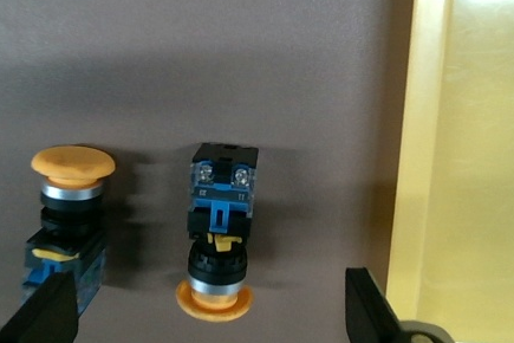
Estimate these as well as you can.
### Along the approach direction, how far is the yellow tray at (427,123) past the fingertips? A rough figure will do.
37 mm

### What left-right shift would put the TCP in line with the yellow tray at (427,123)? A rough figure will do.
right by 91 mm

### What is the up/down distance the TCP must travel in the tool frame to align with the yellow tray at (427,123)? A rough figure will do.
up by 51 mm

